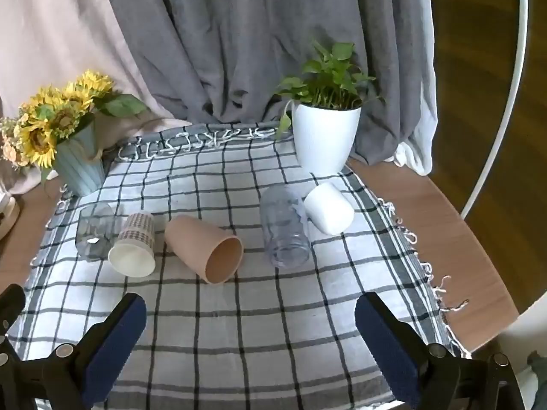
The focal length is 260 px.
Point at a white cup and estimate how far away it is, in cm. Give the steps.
Location: (328, 209)
Opposite edges: (311, 190), (345, 229)
Apparent span = √((345 − 311)² + (229 − 190)²) = 52 px
Actual span ≈ 8.4 cm
Distance from the camera = focal length × actual span ÷ apparent span = 260 × 8.4 ÷ 52 = 42.0 cm
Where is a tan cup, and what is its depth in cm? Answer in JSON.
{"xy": [206, 247], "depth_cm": 33.1}
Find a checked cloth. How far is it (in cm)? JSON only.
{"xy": [246, 332], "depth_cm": 31.5}
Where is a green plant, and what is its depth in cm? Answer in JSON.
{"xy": [325, 132], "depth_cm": 45.7}
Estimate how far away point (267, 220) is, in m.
0.455
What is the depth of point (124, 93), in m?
0.534
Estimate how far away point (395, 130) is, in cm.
48.8
